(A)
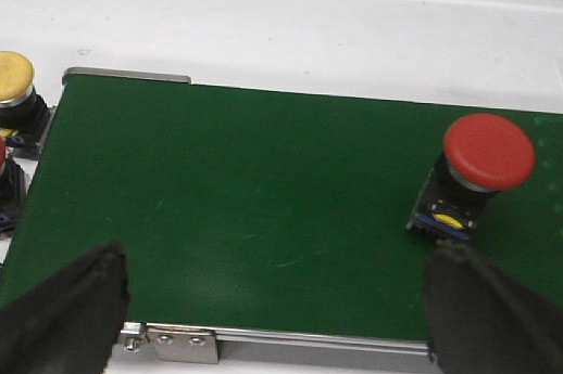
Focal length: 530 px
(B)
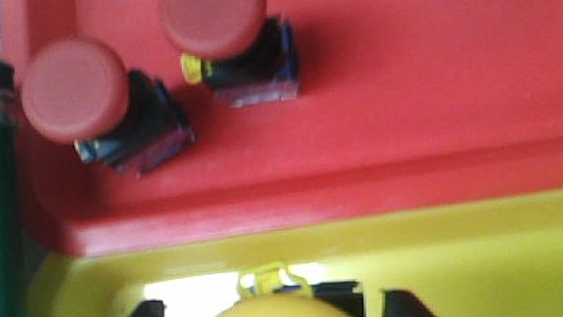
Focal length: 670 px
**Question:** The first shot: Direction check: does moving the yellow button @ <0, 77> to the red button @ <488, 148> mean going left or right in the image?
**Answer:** right

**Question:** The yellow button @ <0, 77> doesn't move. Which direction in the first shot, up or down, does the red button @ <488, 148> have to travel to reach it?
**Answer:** up

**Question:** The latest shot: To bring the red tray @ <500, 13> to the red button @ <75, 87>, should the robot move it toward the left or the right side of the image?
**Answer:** left

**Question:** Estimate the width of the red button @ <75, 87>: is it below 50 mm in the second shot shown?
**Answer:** Yep.

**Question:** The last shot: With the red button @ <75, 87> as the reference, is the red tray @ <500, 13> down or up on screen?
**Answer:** up

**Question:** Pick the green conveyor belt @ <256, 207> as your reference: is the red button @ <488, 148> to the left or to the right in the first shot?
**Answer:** right

